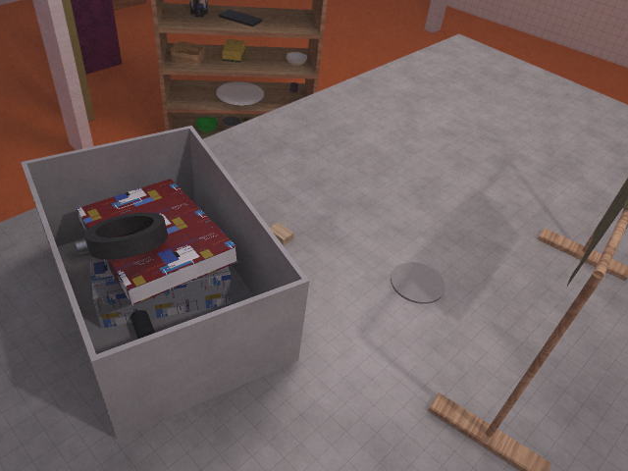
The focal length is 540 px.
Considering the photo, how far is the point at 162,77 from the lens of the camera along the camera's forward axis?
2.041 metres

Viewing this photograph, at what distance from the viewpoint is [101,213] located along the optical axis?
79.7 centimetres

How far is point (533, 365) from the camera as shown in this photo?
59.2cm

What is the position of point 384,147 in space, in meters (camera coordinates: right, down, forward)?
(0.154, -0.193, 1.201)

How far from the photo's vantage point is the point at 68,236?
0.880m

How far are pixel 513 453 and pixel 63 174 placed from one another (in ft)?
2.440

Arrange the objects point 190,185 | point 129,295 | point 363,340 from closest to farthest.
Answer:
point 129,295
point 363,340
point 190,185

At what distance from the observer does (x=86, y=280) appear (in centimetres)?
83.3

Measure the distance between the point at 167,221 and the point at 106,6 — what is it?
215.9 centimetres

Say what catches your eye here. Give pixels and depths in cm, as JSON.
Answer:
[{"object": "block", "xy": [282, 233], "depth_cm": 93.8}, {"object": "book", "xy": [182, 246], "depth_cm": 73.0}, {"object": "coaster", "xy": [417, 283], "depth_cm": 90.0}]

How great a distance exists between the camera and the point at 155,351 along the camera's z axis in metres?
0.584

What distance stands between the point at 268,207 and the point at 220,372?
40.4 cm

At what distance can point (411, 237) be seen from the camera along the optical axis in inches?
38.91

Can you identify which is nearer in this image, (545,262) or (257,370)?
(257,370)

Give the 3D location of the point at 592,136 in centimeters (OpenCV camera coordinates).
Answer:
(66.9, -23.6, 132.5)

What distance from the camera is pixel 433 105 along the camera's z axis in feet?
4.478

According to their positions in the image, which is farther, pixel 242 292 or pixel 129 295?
pixel 242 292

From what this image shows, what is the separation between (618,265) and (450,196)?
321 mm
